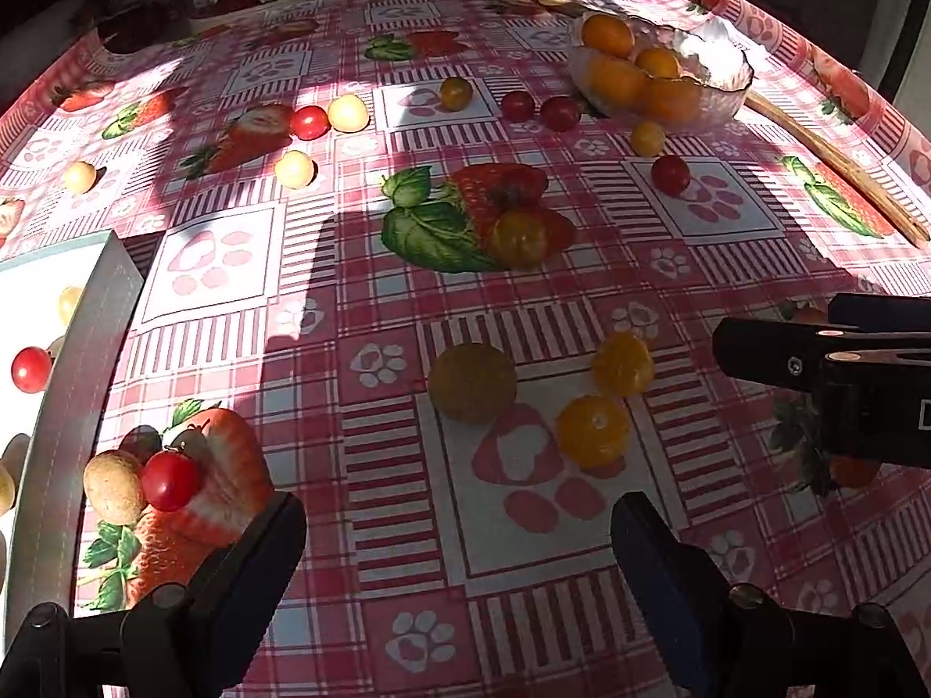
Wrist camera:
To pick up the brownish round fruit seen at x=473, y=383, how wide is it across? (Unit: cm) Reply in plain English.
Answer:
The estimated width of the brownish round fruit seen at x=473, y=383 is 2.6 centimetres.
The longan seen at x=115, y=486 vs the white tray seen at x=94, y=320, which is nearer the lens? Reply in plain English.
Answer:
In this photo, of the longan seen at x=115, y=486 and the white tray seen at x=94, y=320, the one closer to the camera is the longan.
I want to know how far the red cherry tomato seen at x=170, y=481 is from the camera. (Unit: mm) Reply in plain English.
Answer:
The depth of the red cherry tomato seen at x=170, y=481 is 129 millimetres.
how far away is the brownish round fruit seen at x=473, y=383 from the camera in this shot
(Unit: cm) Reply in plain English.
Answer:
The brownish round fruit seen at x=473, y=383 lies at roughly 14.0 centimetres from the camera.
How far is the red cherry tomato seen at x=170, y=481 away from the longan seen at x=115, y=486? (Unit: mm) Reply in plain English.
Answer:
The 3D distance between the red cherry tomato seen at x=170, y=481 and the longan seen at x=115, y=486 comes to 20 millimetres.
